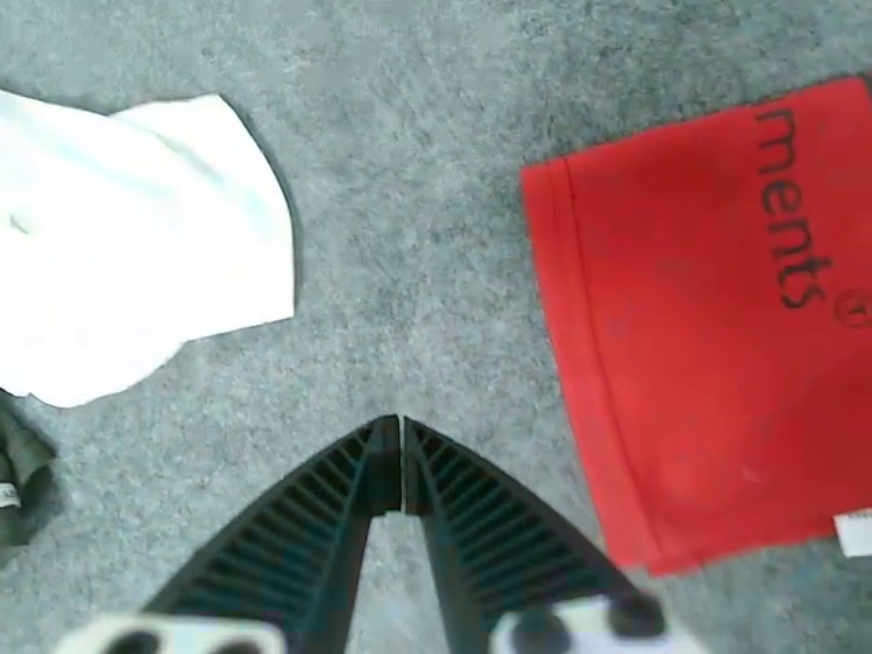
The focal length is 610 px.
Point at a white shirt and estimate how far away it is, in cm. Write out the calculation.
Position in the image: (136, 245)
Opposite edges: (147, 102), (147, 375)
Apparent size = 375 - 102 = 273 px
Actual size ≈ 11.1 cm
Depth = focal length × actual size / apparent size = 610 × 11.1 / 273 = 24.8 cm
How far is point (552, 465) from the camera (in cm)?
22.9
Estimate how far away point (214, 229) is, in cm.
24.0
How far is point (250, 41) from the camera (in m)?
0.247
